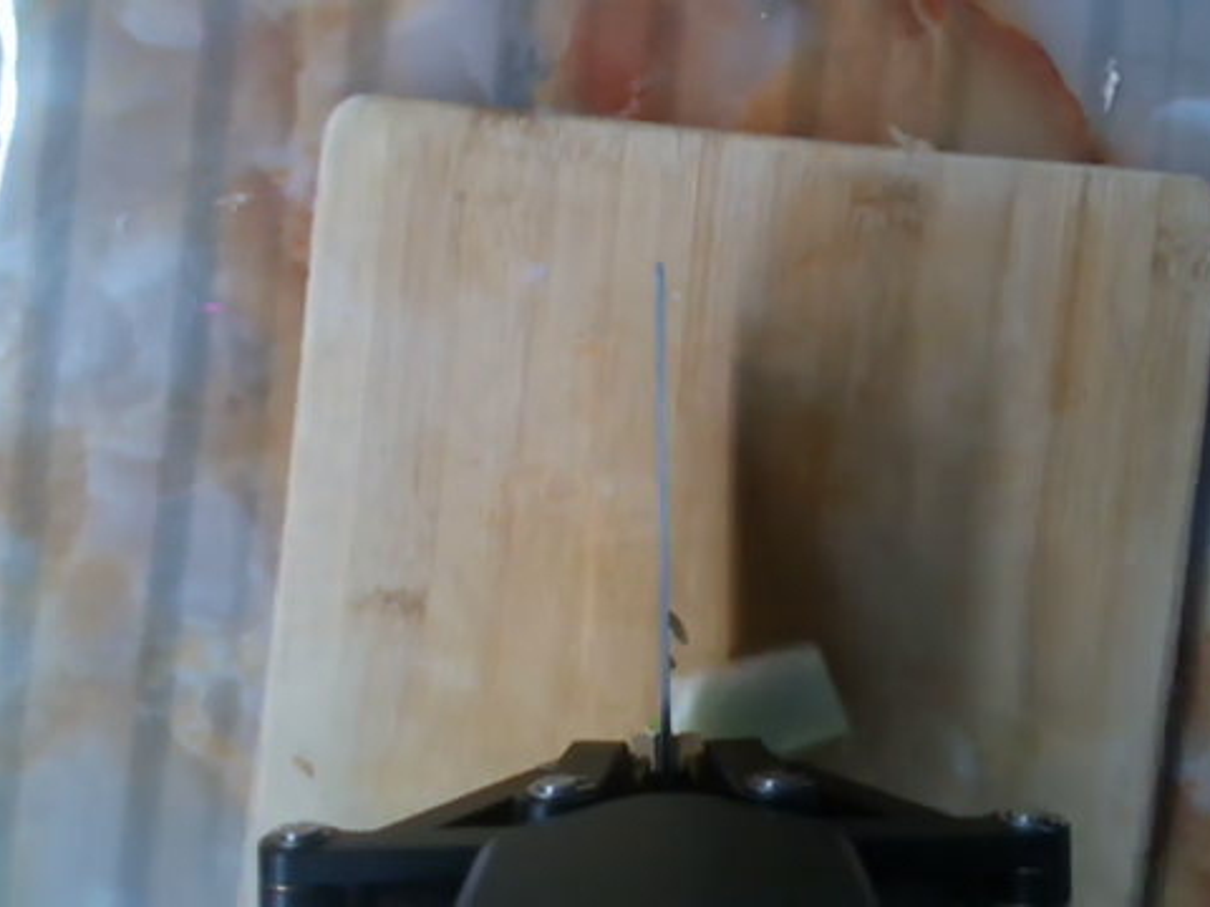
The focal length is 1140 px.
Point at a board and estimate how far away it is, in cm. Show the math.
Pixel: (941, 306)
Opposite edges: (292, 463), (1183, 549)
Span in the image = sqrt((1183 - 292)^2 + (549 - 463)^2) = 895 px
True span ≈ 23.6 cm
Distance = focal length * true span / span in the image = 1140 * 23.6 / 895 = 30.1 cm
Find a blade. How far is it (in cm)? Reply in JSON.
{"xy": [661, 293], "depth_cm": 29.9}
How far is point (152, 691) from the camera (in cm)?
31.8
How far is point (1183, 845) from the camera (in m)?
0.320
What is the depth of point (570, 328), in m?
0.299
